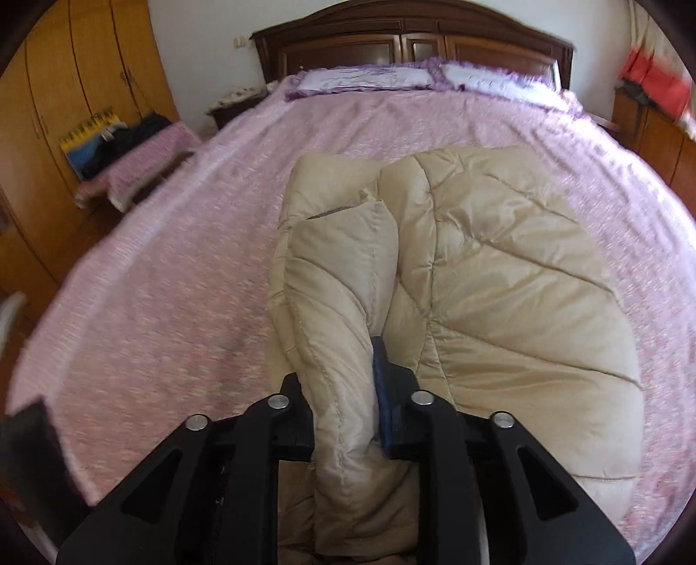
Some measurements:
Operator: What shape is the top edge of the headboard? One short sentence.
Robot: It's a wide, shallow arch.
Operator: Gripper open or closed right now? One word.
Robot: Open
Operator: Is the distance from the camera to point (400, 126) greater than the distance to the beige quilted puffer coat at (500, 278)? Write 1 for yes and 0 for no.
Robot: 1
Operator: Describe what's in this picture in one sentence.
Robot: A black two-fingered gripper is at a beige quilted garment lying on a bed with a pinkish patterned cover, with a dark wooden headboard behind and wooden cabinets at the sides.
